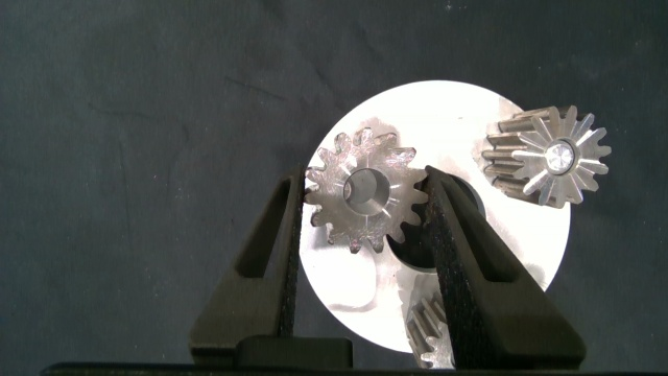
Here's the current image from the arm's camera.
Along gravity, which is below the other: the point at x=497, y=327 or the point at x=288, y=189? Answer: the point at x=288, y=189
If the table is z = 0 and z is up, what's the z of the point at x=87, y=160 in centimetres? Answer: 0.0 cm
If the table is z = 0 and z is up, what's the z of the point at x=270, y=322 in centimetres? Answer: 10.6 cm
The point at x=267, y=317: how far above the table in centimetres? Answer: 10.5 cm
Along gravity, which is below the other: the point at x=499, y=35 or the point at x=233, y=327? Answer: the point at x=499, y=35
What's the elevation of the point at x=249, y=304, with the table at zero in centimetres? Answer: 10.2 cm
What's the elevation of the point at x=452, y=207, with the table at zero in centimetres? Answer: 7.0 cm
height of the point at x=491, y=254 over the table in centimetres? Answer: 8.7 cm
